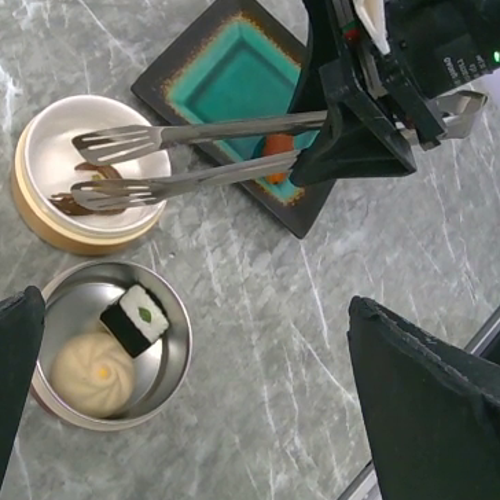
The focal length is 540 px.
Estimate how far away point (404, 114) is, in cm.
27.6
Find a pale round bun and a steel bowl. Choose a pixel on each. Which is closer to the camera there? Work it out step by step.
Pale round bun: at (94, 370), depth ≈ 35.5 cm
Steel bowl: at (87, 287), depth ≈ 39.9 cm
Compare the depths: 35.5 < 39.9
Answer: pale round bun
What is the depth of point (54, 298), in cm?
38.0
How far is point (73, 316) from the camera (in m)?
0.39
